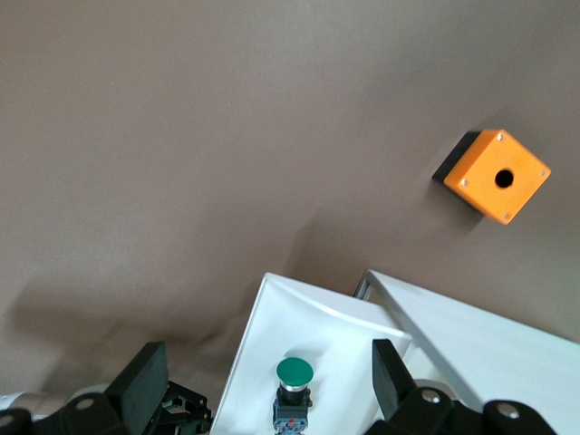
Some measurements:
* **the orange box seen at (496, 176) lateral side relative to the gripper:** Right
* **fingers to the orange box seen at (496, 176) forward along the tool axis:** 8.7 inches
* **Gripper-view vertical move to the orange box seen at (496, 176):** Up
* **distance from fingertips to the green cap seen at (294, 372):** 8.5 inches
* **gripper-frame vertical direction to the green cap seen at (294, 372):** Down
